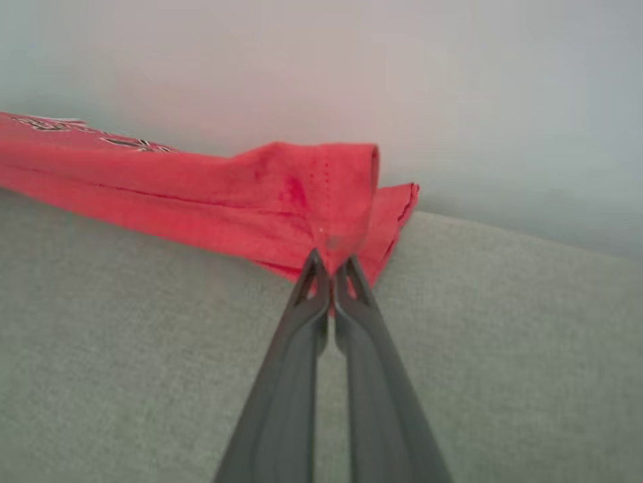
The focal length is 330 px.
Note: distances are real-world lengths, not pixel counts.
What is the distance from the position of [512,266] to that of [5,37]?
596mm

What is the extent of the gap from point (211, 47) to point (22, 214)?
8.44 inches

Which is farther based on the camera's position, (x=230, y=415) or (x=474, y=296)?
(x=474, y=296)

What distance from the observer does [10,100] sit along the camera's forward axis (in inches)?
18.96

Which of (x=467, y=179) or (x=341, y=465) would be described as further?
(x=467, y=179)

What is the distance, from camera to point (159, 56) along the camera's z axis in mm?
336

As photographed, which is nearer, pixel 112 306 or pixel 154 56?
pixel 112 306

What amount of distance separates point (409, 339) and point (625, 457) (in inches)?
4.36

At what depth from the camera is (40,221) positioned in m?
0.237

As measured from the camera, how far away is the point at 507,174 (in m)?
0.328

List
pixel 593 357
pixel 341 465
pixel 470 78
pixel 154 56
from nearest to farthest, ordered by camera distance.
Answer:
pixel 341 465 < pixel 593 357 < pixel 470 78 < pixel 154 56

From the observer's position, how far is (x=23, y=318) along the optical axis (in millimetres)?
190

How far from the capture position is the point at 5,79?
0.445m

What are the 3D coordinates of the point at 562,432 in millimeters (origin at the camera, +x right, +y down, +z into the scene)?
(115, 91, 150)

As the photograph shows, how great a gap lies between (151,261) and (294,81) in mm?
212

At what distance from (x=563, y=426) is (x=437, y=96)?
0.253m

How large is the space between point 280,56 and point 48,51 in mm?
302

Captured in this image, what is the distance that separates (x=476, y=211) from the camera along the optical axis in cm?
38.0

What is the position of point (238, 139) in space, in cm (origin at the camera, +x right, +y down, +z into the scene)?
(-10.1, -12.4, 40.0)

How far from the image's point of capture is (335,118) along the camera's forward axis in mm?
333

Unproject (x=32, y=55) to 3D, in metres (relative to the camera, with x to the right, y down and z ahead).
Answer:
(-0.356, -0.229, 0.390)

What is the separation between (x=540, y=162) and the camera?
30.5 cm

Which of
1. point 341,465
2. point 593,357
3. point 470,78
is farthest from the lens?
point 470,78
